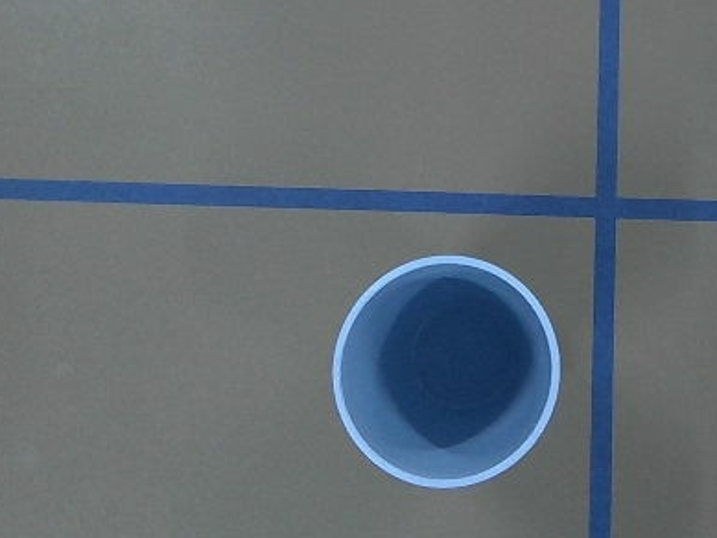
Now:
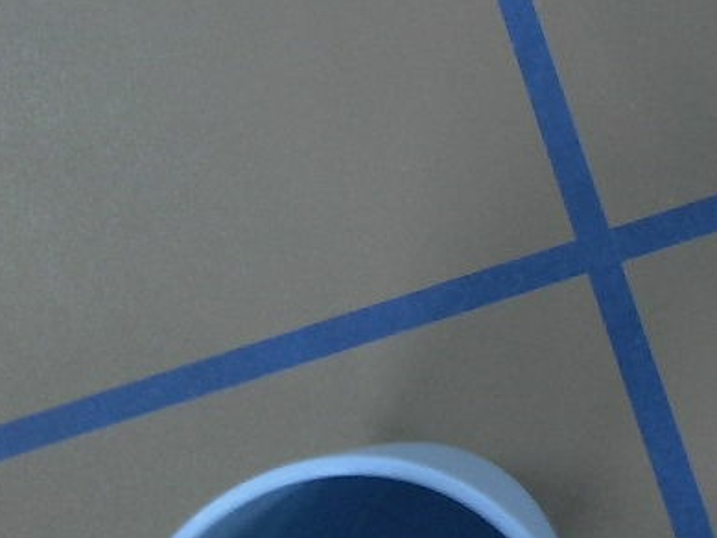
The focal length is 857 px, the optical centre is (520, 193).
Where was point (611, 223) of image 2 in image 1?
[618, 195]
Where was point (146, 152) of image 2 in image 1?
[363, 56]
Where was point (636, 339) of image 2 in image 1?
[609, 264]
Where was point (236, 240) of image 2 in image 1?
[401, 127]
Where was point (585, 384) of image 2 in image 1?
[572, 278]
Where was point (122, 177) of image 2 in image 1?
[344, 66]
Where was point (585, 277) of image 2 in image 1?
[593, 219]
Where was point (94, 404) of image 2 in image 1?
[288, 192]
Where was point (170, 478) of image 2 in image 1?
[320, 248]
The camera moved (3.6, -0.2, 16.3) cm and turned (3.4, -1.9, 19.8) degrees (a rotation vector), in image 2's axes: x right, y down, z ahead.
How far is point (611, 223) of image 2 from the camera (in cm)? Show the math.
Match in image 1: (618, 195)
Lens distortion: small
With the camera's turn undone = (618, 195) rotated by (-3.4, 1.9, -19.8) degrees = (650, 207)
Parallax in x = 650 - 611 = 39 px
Pixels from centre = 650 - 520 = 130 px
Depth = (focal length × move right - pixels from centre × move ahead) / parallax = (857 × 3.6 - 130 × 16.3) / 39 = (3085.2 - 2119) / 39 = 966.2 / 39 = 24.8 cm
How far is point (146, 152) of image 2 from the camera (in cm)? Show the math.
Match in image 1: (363, 56)
Lens distortion: small
With the camera's turn undone = (363, 56) rotated by (-3.4, 1.9, -19.8) degrees = (365, 163)
Parallax in x = 365 - 146 = 219 px
Pixels from centre = 365 - 520 = -155 px
Depth = (focal length × move right - pixels from centre × move ahead) / parallax = (857 × 3.6 - (-155) × 16.3) / 219 = (3085.2 - (-2526.5)) / 219 = 5611.7 / 219 = 25.6 cm
